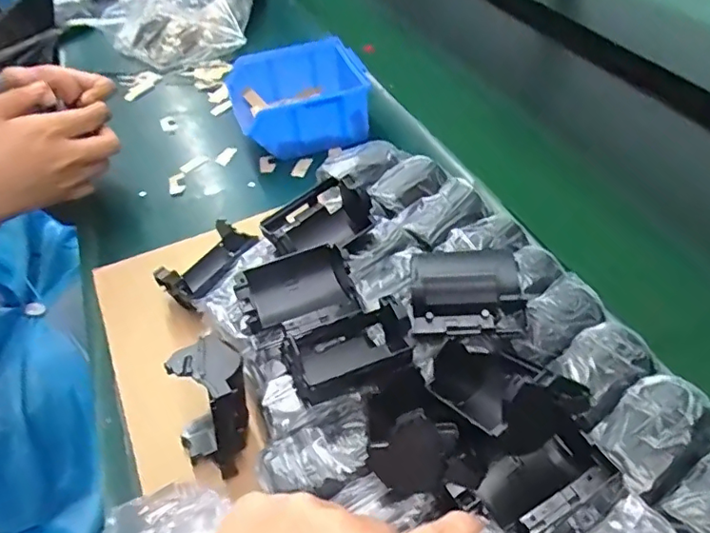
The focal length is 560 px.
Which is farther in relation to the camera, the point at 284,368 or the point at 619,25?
the point at 619,25

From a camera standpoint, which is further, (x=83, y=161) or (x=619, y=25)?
(x=619, y=25)

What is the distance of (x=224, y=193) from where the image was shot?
0.559m

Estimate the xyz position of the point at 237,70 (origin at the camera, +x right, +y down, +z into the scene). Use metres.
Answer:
(-0.126, -0.210, 0.600)

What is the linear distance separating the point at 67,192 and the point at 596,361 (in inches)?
17.70

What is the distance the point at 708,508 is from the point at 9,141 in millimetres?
512

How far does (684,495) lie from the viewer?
272mm

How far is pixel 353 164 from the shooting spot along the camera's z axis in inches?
18.46

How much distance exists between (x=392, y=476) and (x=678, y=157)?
468 mm

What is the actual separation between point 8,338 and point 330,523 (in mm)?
498

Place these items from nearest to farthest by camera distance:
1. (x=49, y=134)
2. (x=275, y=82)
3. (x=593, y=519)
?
(x=593, y=519) < (x=49, y=134) < (x=275, y=82)

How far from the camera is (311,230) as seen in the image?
40.2 cm

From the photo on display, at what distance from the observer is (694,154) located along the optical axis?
0.546 m

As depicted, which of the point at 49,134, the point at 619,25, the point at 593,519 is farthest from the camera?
the point at 619,25

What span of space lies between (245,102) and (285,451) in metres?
0.450

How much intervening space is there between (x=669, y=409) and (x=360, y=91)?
38.2 centimetres

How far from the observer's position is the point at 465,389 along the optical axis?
1.053 feet

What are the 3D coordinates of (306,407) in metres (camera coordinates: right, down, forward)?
(-0.027, 0.080, 0.314)

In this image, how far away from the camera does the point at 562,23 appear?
919 millimetres

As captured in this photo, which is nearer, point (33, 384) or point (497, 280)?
point (497, 280)

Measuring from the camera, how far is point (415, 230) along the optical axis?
416 mm

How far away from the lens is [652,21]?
102.0 cm

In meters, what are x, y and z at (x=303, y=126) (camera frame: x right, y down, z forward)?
(-0.051, -0.137, 0.545)
